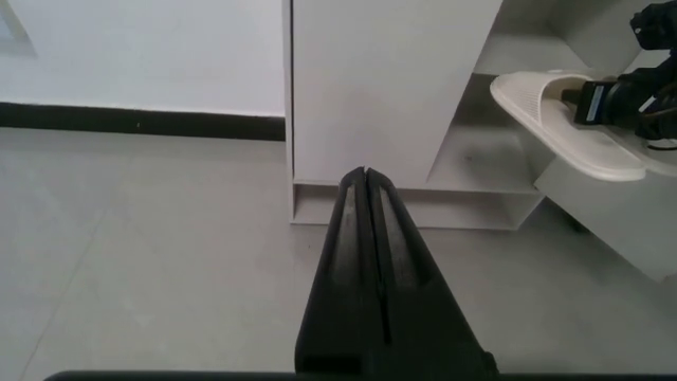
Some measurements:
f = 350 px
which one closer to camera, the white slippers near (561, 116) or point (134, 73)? Should be the white slippers near (561, 116).
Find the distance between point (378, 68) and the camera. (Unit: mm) The camera is 379 mm from point (378, 68).
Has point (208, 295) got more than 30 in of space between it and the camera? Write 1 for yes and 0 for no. 0
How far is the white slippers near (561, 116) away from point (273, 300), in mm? Approximately 436 mm.
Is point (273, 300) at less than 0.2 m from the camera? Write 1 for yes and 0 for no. 0
